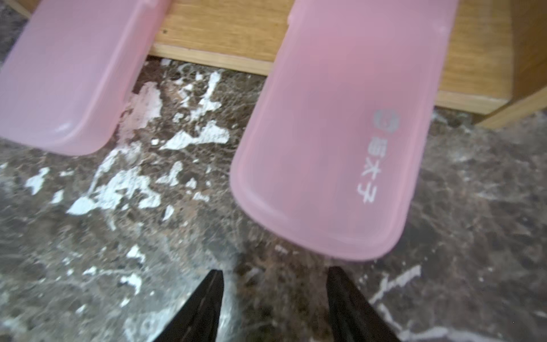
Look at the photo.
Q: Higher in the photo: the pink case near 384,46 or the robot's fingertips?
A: the pink case near 384,46
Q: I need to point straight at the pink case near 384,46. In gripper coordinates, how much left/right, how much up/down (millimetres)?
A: right: 54mm, up: 97mm
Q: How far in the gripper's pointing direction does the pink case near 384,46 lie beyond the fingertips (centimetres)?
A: 4.6cm
